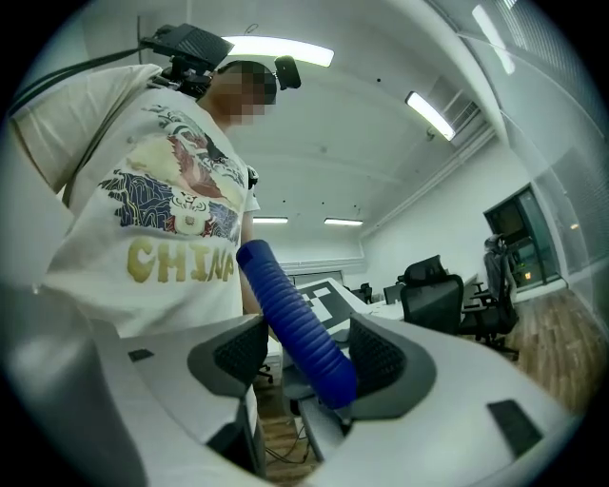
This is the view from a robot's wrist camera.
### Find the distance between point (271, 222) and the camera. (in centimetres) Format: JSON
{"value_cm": 382.7}

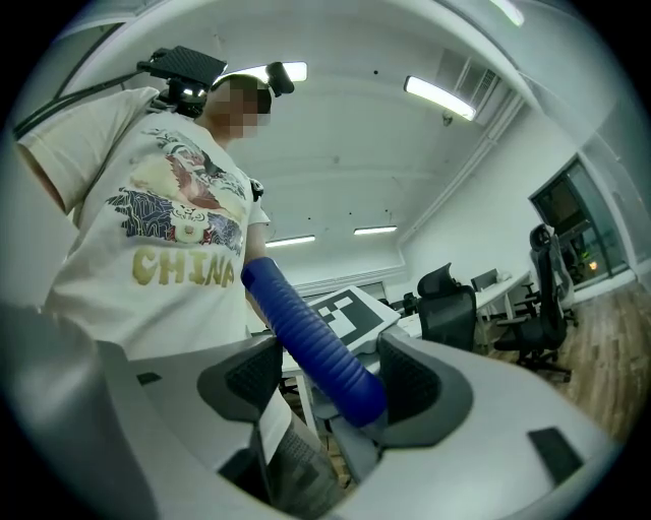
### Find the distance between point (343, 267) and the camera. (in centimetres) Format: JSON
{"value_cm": 521.6}

